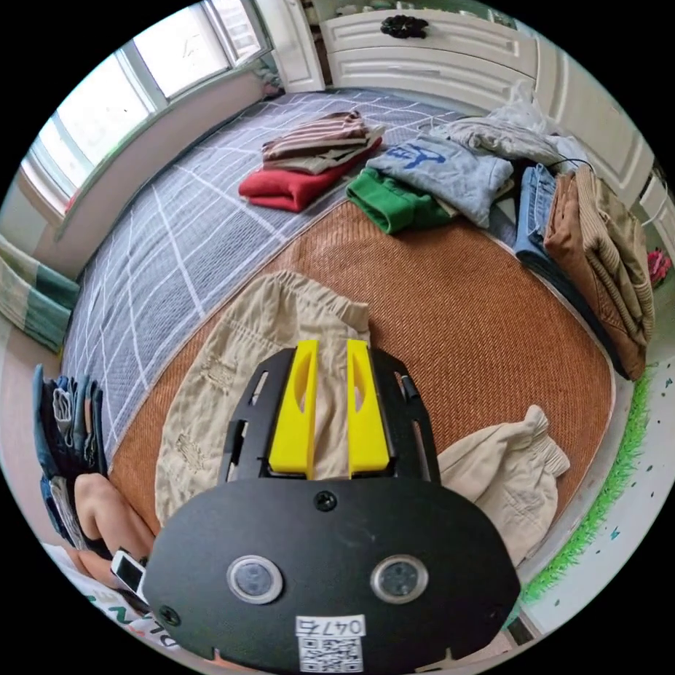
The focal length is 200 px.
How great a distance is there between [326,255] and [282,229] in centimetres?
11.8

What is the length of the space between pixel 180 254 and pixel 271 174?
288 mm

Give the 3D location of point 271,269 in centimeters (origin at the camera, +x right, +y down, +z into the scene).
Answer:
(-10.7, -11.1, 31.2)

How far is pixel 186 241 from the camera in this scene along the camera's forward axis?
40.5cm

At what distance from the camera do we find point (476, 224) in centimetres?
26.0

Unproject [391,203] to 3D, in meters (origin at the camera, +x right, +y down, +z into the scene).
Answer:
(0.078, -0.195, 0.256)

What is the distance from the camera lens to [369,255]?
287 mm

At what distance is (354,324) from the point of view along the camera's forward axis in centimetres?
25.2

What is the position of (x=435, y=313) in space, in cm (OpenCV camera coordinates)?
(12.7, -3.2, 24.7)

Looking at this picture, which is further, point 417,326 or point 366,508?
point 417,326

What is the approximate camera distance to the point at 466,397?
0.21 m

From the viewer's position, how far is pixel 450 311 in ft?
0.80

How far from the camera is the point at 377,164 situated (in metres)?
0.27

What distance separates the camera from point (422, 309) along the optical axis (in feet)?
0.82

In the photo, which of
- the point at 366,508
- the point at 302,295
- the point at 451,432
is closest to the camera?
the point at 366,508

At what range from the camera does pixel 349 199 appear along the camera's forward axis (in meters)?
0.33

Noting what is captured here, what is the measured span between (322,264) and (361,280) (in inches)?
2.66

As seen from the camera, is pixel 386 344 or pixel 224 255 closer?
pixel 386 344

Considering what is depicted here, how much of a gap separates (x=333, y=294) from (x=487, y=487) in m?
0.31

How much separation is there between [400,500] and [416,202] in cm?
33.6

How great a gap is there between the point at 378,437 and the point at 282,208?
16.85 inches

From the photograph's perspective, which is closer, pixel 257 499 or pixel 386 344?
pixel 257 499

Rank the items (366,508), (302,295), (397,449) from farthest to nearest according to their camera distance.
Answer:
(302,295) > (397,449) > (366,508)
